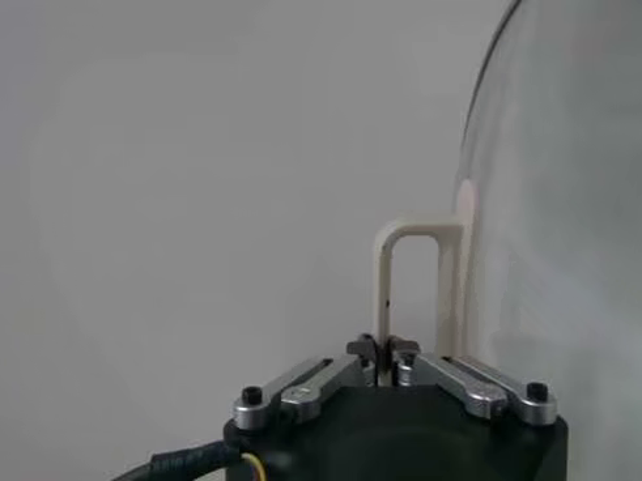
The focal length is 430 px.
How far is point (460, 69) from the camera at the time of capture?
0.490 metres

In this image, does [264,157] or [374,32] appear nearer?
[374,32]

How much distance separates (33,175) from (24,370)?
1.007 ft

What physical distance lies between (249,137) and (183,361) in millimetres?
339

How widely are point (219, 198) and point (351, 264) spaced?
0.192 meters

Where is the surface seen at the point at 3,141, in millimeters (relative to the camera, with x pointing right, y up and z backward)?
(-411, 128, -592)

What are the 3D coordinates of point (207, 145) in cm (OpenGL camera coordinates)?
(-14.2, 11.9, -55.6)

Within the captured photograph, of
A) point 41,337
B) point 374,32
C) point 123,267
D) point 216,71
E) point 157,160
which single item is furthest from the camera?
point 41,337

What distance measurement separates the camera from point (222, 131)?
1.799 ft

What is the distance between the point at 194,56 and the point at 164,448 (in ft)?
1.900

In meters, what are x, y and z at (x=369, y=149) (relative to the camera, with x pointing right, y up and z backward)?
(0.060, 0.112, -0.528)

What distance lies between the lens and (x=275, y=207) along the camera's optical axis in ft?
1.849

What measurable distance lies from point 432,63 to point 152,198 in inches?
15.47

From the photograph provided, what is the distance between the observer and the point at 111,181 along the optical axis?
58.7cm

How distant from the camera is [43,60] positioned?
556 mm

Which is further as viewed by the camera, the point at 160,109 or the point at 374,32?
the point at 160,109

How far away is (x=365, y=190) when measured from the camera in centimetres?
54.1

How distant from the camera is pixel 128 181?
584 millimetres

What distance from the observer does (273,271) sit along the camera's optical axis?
1.924 feet

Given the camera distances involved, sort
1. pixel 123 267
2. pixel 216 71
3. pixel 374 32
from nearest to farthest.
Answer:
pixel 374 32
pixel 216 71
pixel 123 267

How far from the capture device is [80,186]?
23.45 inches

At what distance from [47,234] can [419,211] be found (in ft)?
1.666

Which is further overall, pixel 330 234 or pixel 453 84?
pixel 330 234
